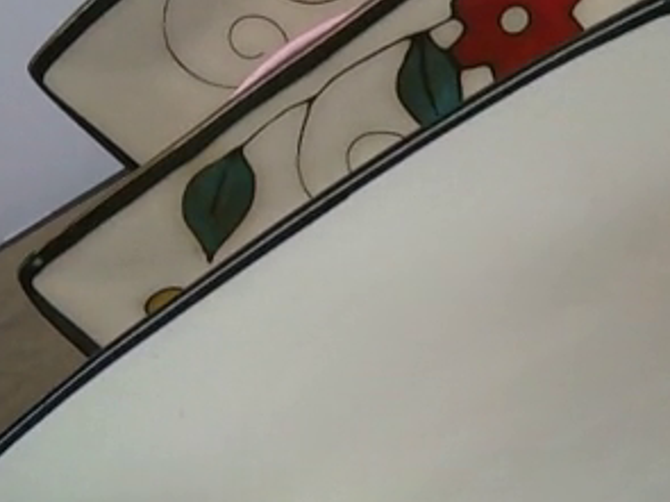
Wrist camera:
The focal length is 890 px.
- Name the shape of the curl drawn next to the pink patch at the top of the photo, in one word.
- Spiral
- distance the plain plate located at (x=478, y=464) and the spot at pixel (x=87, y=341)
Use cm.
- 13.5 cm
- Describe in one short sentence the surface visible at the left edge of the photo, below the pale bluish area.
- It is a plain brownish-grey surface.
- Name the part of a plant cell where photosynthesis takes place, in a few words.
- The chloroplast
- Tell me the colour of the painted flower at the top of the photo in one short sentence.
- The painted flower is red with a pale centre.
